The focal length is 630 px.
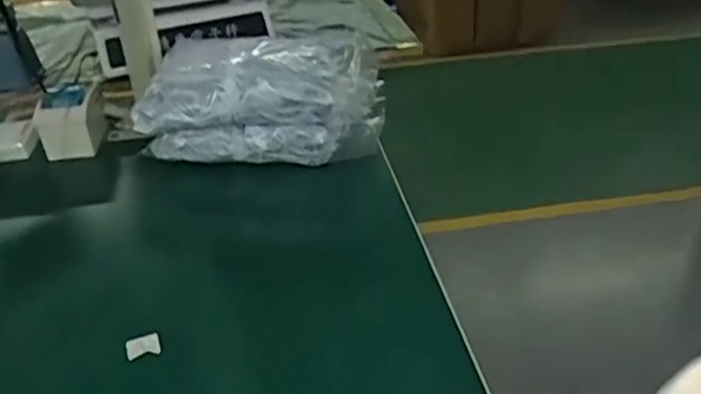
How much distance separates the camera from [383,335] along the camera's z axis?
855 mm

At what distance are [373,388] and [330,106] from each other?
0.402 m

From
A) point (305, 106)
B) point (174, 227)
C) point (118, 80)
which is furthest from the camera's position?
point (118, 80)

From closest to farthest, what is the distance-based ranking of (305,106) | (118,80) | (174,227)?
(305,106), (174,227), (118,80)

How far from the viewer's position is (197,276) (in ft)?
2.964

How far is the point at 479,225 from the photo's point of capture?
6.465 ft

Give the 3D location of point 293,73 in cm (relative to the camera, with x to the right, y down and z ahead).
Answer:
(-7.4, -16.0, 82.2)

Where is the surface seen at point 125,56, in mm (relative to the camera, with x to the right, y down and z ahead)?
(-339, -213, 954)

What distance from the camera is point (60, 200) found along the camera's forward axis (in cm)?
97.0

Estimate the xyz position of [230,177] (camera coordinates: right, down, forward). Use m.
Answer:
(-0.168, -0.027, 0.887)

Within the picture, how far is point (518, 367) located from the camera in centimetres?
183.2

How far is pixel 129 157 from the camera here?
91.1 centimetres

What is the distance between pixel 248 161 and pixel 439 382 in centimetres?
40.6

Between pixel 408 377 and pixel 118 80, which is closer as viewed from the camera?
pixel 408 377

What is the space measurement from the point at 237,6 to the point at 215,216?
0.412 m

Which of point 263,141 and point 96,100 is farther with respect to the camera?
point 96,100

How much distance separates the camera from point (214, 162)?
0.885 meters

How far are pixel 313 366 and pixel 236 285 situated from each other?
15.8 centimetres

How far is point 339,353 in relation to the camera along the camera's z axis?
0.879m

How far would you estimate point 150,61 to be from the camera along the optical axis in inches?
38.54

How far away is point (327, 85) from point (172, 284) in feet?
1.194

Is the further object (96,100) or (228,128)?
(96,100)

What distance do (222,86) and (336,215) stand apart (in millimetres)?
227
